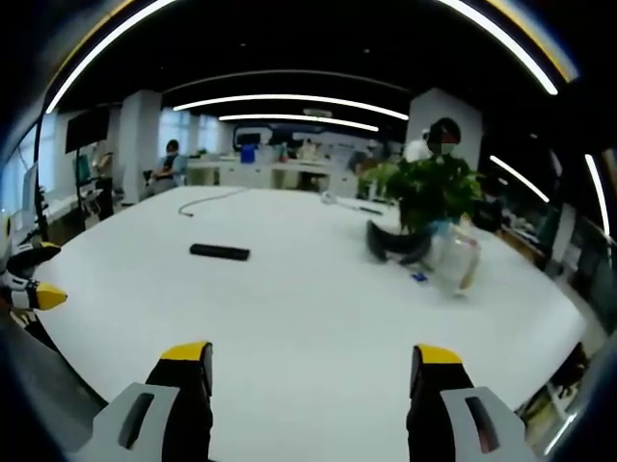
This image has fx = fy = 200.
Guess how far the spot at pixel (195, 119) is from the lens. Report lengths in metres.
Approx. 3.696 metres.
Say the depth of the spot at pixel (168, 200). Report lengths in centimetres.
Approx. 81.8 centimetres.
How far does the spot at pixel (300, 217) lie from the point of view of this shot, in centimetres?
Approx. 72.7 centimetres.
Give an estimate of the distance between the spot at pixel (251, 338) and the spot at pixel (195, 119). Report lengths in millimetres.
Approx. 5439 millimetres.
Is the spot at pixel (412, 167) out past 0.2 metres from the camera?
Yes.
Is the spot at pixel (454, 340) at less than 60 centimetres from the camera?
Yes.
